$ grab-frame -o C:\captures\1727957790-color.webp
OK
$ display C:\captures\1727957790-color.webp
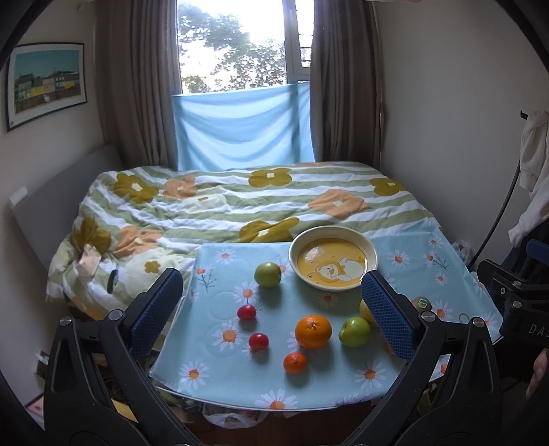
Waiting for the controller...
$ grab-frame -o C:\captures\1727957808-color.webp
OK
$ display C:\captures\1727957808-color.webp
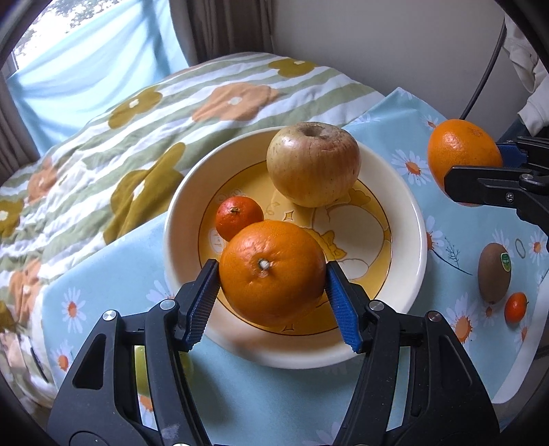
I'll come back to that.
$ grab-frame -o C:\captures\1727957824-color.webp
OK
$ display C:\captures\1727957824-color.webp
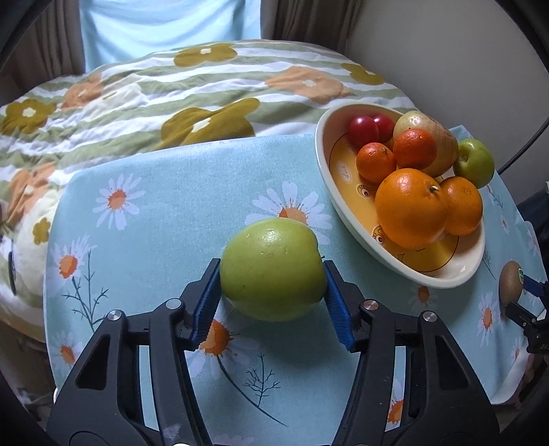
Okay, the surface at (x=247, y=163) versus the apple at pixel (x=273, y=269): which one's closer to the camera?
the apple at pixel (x=273, y=269)
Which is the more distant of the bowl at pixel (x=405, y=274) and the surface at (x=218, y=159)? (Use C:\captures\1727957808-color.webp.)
the surface at (x=218, y=159)
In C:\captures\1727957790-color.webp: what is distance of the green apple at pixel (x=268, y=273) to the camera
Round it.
about 16 inches
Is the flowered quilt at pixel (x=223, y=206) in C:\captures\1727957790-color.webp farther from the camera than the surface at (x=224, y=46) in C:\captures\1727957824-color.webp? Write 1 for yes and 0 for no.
1
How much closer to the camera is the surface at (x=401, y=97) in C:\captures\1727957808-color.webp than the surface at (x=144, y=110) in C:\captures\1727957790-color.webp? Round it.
36 inches
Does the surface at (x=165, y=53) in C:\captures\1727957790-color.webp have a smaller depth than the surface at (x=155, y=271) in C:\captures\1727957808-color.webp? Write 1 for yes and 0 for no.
0
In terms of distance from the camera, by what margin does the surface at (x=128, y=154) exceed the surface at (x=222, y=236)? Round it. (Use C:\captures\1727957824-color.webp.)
about 11 inches
